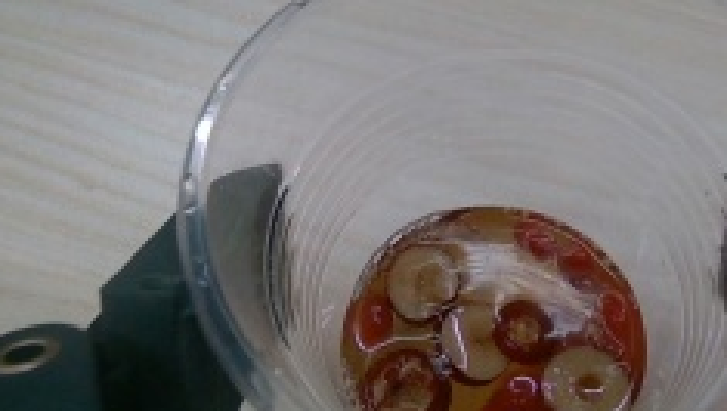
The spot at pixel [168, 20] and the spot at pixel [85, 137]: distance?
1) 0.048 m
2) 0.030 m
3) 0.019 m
1
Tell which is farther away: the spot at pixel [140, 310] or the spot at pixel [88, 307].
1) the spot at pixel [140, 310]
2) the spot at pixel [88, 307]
2
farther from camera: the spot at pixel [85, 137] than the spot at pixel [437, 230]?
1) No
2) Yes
2
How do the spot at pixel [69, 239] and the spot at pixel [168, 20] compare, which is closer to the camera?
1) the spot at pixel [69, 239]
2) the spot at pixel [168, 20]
1
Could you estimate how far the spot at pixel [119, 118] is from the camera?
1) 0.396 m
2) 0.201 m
2
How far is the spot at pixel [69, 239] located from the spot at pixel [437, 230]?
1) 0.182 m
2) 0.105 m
2
